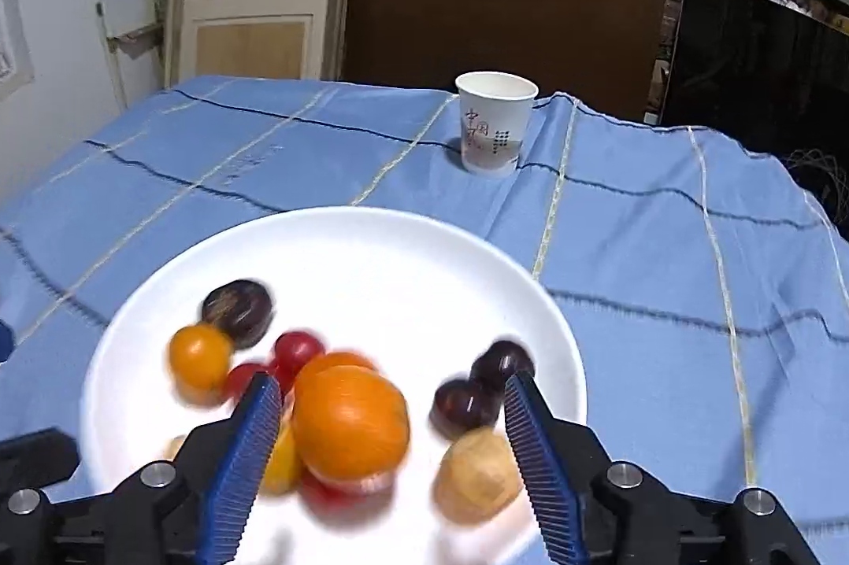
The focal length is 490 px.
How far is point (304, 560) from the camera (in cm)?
17.8
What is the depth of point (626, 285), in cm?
32.4
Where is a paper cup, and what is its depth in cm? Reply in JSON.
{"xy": [494, 100], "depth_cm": 38.3}
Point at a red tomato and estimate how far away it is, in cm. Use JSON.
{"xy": [297, 348], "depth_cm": 23.9}
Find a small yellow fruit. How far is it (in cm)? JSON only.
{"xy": [283, 470], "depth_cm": 19.2}
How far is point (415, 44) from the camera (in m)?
1.204
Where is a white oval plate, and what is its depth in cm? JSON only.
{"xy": [411, 292], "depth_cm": 30.3}
